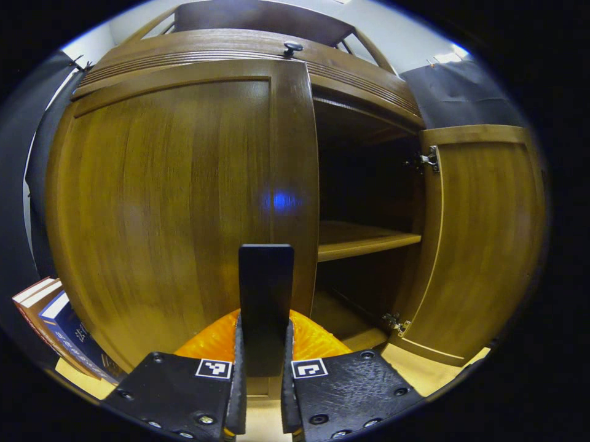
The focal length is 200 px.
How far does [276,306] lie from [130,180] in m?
0.138

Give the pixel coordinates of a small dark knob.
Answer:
[293,46]

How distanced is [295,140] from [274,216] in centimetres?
6.2

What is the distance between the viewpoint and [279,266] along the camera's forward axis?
98mm

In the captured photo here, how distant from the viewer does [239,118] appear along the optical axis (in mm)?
118

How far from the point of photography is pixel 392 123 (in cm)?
24.7

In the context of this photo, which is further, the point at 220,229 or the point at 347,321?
the point at 347,321

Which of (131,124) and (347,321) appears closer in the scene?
(131,124)

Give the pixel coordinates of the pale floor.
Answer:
(428, 374)

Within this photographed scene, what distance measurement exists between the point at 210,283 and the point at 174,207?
0.070m

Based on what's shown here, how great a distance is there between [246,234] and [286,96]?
12.2cm

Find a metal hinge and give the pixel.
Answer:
(431,159)

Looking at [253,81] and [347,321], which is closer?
[253,81]

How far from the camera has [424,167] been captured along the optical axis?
277 mm

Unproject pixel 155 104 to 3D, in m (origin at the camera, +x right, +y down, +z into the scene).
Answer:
(-0.101, -0.105, 0.096)

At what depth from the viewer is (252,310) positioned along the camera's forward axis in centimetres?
9.8

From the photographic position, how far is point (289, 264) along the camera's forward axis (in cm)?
9.8

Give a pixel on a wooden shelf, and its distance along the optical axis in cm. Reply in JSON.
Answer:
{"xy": [366, 237], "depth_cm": 28.1}

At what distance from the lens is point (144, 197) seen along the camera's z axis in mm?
107

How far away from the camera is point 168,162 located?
0.356 ft

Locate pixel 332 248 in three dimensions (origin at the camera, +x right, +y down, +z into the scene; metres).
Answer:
(0.043, 0.035, 0.221)
